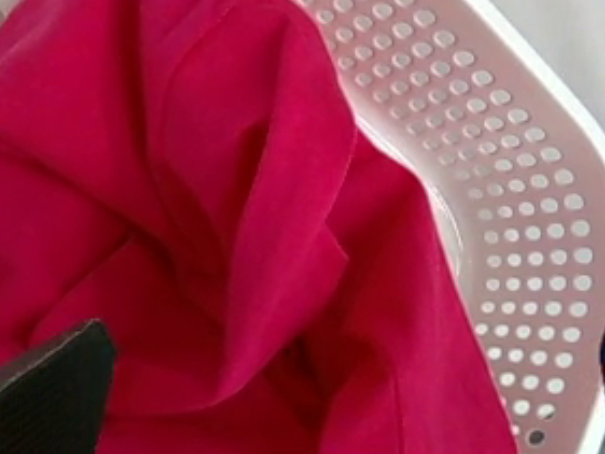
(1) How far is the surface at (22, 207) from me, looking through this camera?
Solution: 26.1cm.
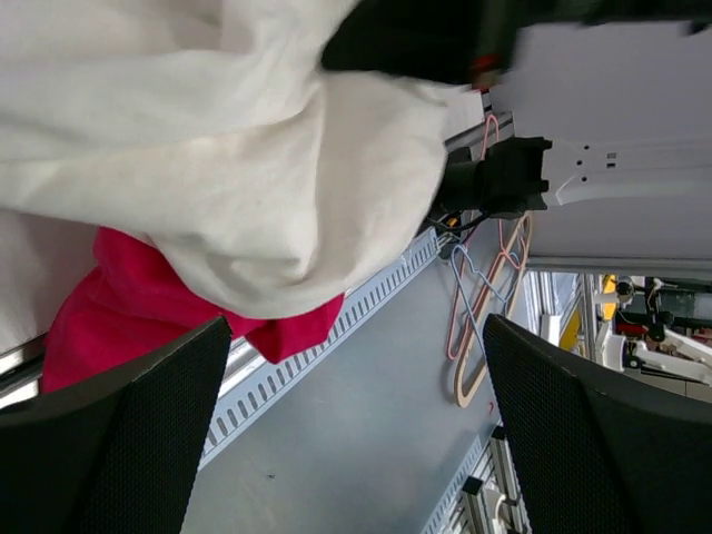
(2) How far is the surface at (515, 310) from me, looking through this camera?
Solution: 82.9cm.
